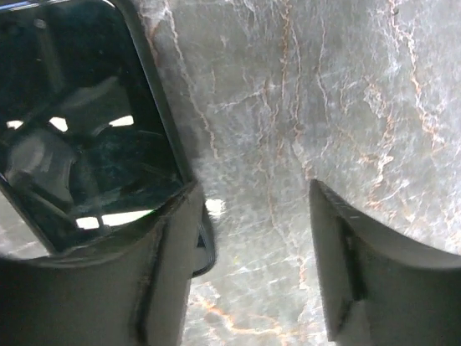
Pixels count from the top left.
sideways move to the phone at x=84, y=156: 73 millimetres left
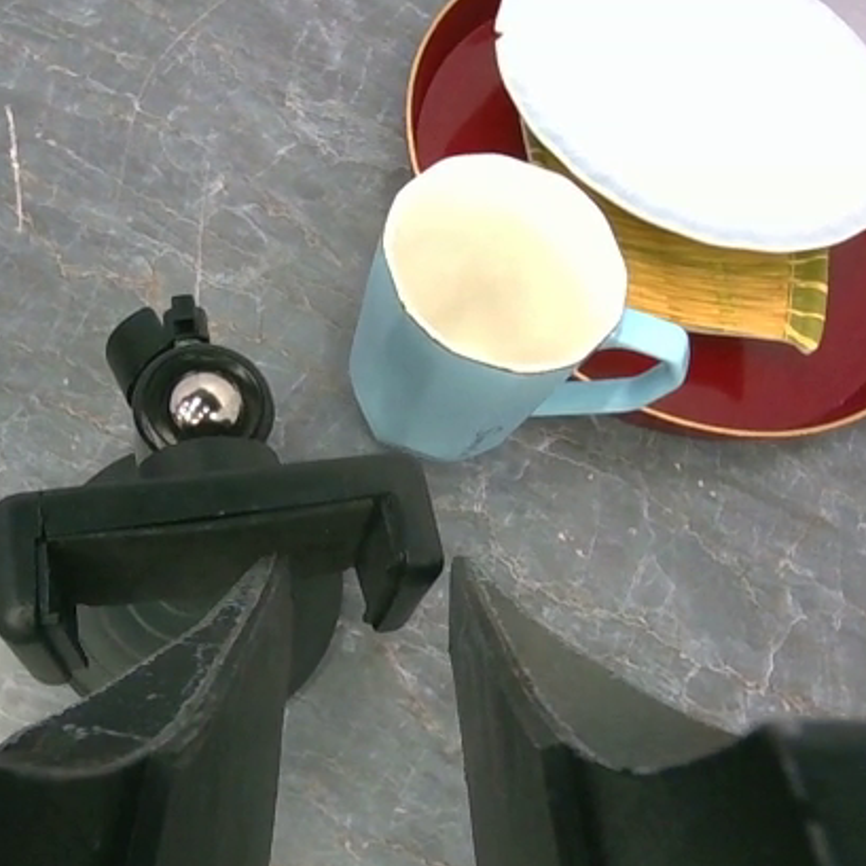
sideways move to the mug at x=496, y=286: 39 millimetres right
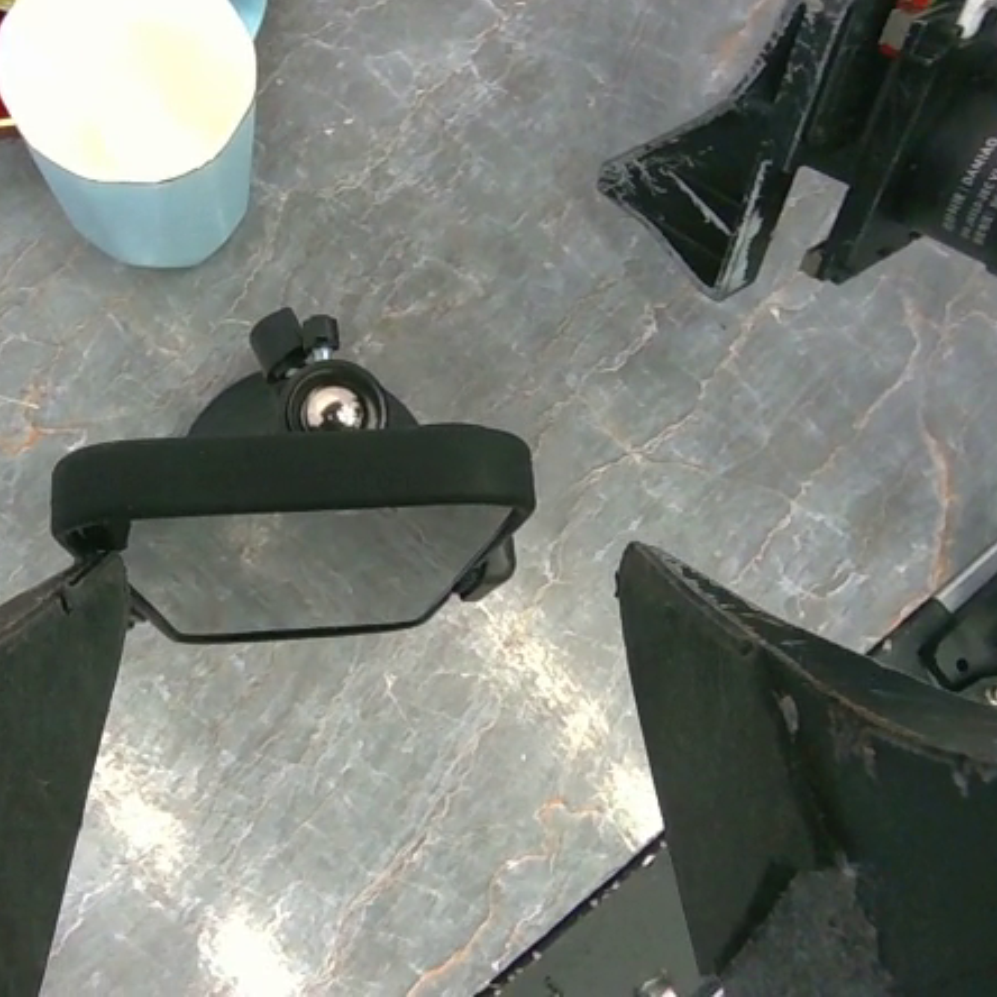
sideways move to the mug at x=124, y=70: 82 millimetres left
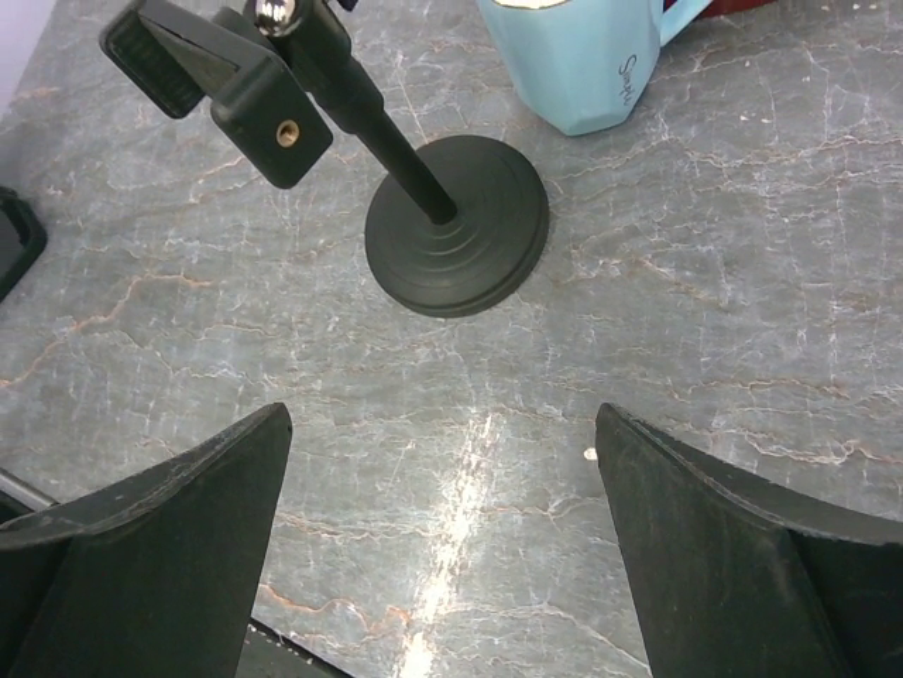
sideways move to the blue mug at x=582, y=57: 62 millimetres right
